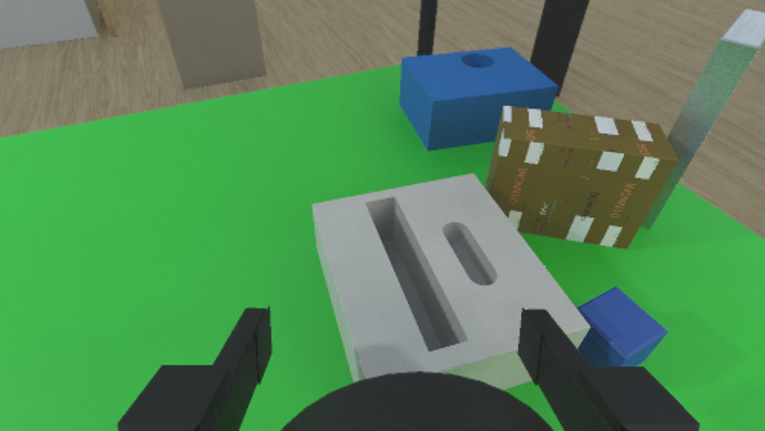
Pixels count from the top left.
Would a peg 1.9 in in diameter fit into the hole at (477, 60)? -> no
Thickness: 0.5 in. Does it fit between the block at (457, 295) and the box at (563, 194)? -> no
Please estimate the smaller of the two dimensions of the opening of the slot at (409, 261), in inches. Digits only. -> 0.7
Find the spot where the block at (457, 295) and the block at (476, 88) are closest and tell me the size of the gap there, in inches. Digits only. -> 3.1
